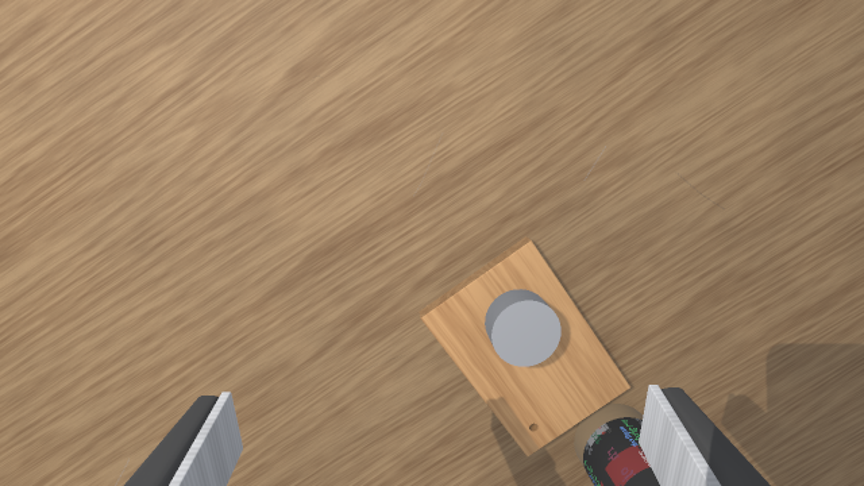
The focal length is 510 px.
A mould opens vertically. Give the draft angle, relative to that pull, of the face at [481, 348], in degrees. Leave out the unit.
90
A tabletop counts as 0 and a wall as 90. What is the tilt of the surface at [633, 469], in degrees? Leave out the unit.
90
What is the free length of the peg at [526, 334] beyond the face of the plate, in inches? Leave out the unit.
0.7
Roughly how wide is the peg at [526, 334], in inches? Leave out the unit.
1.4
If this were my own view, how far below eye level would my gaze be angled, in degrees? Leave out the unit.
77
